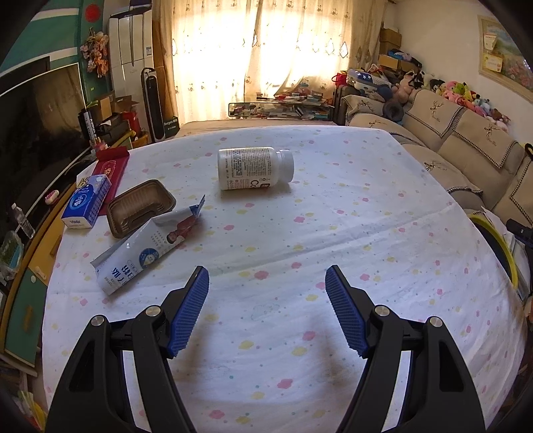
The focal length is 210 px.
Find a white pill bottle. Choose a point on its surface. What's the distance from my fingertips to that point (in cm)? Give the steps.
Where the fingertips would meet: pixel (263, 273), depth ≈ 13.1 cm
White pill bottle: pixel (255, 168), depth ≈ 21.0 cm
Forward = object depth - fingertip depth = 21.0 - 13.1 = 7.9 cm
Right of the fingertips ≈ -0.9 cm
Down from the fingertips ≈ -8.8 cm
Total distance = √(forward² + right² + down²) = √(7.9² + (-0.9)² + (-8.8)²) = 11.9 cm
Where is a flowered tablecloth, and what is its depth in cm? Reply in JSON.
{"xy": [333, 233], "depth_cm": 19.1}
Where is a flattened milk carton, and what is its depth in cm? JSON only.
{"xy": [150, 246], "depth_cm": 15.0}
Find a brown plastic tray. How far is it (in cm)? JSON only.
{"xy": [140, 207], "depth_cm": 20.1}
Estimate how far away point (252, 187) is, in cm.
22.7
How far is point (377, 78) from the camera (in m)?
1.621
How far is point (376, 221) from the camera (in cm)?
20.5
